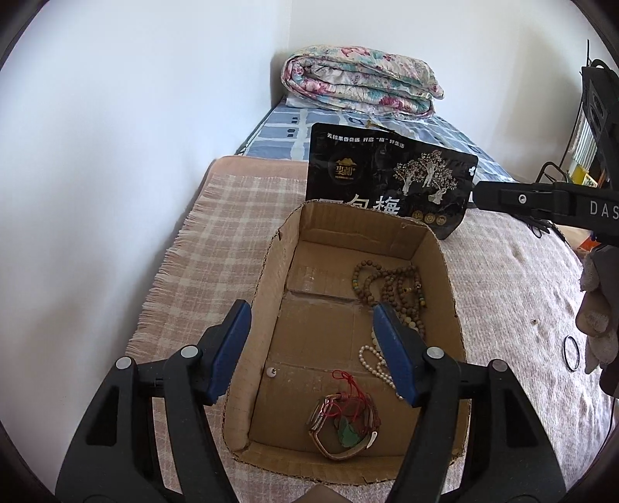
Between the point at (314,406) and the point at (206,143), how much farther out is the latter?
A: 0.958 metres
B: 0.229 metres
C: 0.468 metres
B
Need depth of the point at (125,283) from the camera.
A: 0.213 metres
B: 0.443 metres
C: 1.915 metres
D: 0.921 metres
A
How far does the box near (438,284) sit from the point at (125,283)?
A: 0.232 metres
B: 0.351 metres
B
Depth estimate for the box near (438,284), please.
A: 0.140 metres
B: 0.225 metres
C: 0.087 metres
B
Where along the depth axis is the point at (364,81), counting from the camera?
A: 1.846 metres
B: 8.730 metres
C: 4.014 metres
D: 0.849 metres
D
